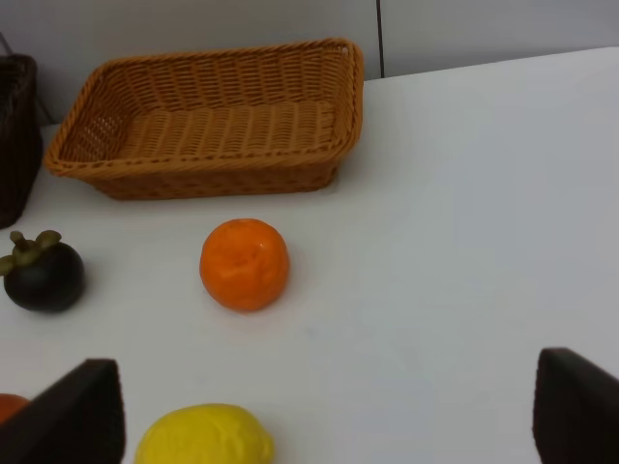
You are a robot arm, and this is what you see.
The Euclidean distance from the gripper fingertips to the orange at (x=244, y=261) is 0.330 meters.
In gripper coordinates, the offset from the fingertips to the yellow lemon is 0.059 meters left, 0.168 meters down and 0.176 meters forward.
